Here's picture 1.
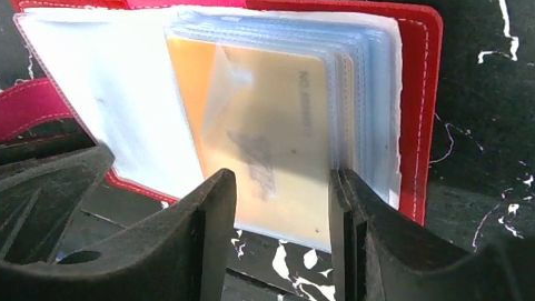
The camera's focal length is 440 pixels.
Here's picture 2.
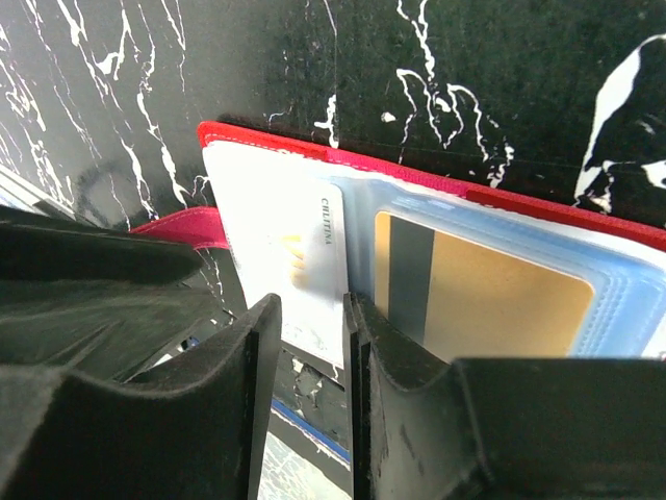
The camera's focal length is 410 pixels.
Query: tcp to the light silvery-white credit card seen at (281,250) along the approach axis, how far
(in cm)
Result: 1.6 centimeters
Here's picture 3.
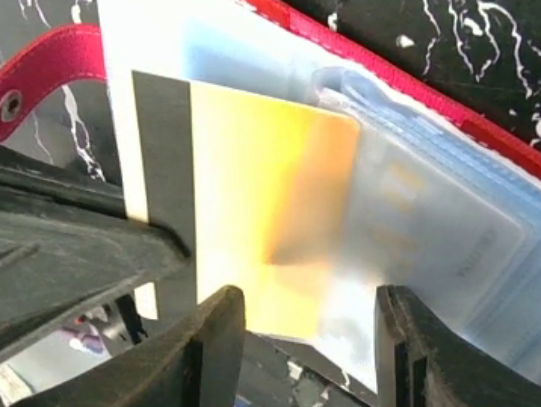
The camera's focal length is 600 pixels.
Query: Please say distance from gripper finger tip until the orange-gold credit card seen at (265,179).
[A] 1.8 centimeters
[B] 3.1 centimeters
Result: B
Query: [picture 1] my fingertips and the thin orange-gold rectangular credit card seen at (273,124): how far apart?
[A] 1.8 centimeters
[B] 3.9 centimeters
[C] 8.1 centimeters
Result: A
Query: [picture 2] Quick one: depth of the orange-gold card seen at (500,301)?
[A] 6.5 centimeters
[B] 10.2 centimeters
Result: B
